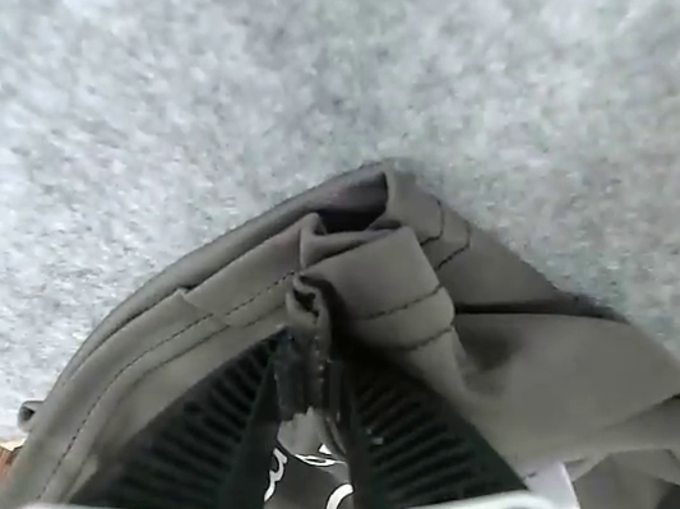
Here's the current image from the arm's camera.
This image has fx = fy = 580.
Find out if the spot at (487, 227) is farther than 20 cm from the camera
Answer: no
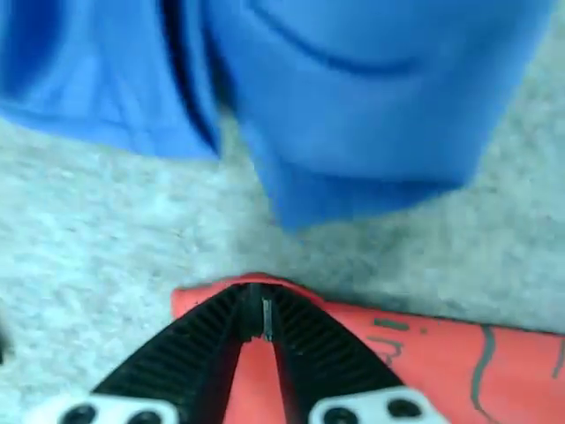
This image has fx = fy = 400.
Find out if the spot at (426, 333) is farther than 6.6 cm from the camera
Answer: yes
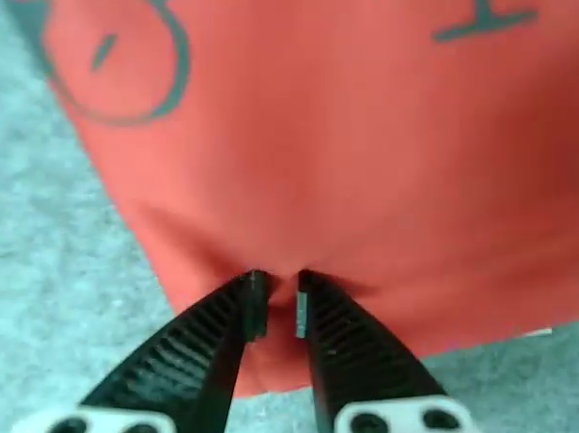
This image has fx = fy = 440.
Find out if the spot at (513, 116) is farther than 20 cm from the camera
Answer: no
